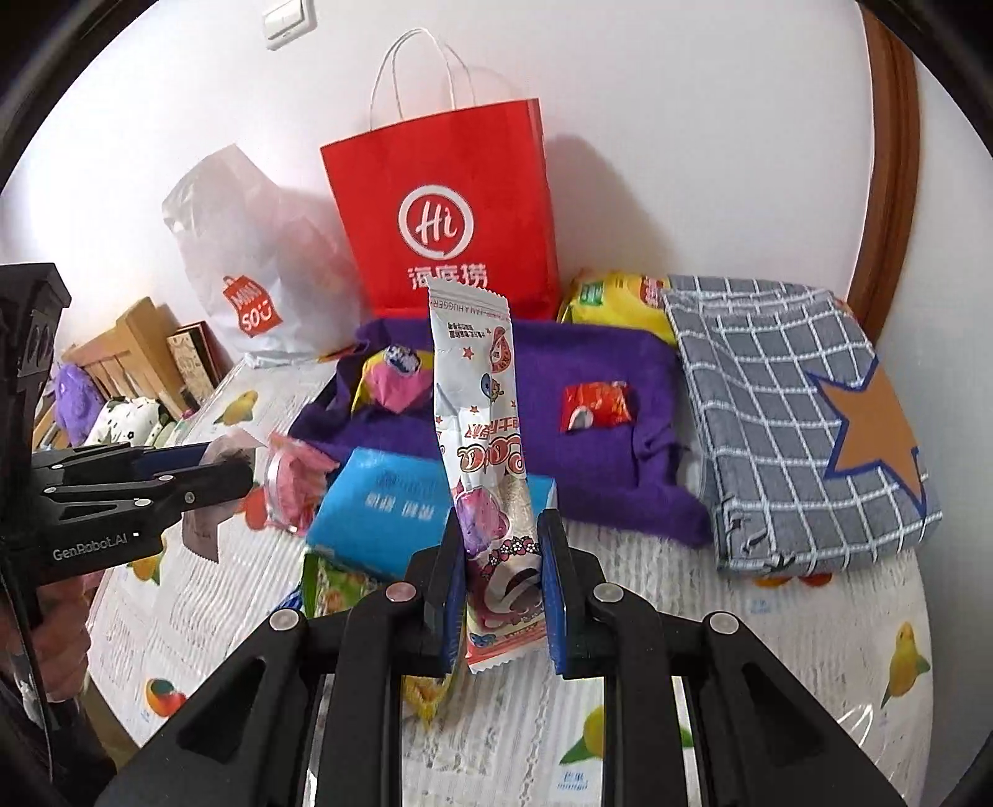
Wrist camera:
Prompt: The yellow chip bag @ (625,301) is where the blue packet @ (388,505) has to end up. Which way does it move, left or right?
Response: right

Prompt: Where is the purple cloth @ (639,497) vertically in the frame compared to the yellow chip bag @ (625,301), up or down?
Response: down

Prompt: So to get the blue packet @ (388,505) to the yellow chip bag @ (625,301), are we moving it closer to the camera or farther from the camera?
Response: farther

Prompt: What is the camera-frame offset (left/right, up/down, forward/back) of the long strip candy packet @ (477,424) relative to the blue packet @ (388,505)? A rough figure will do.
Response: right 7 centimetres / up 5 centimetres / back 14 centimetres

